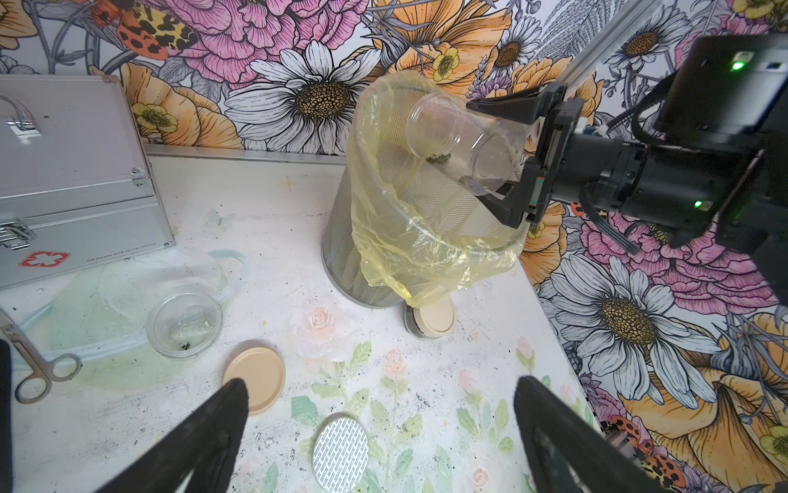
**Suppose the picture were reflected as in a mirror. Where would the tan disc lid located at <258, 365> sit relative to the gripper, right or left?**
right

**Scanning this photo from bottom to top, which do you reach first, the tan disc lid located at <258, 365> or the silver-white dotted lid located at <340, 456>?**
the silver-white dotted lid

**Would the right arm have the shorter reach to the tan disc lid located at <258, 365>, if arms stood at the photo's left and right edges?**
no

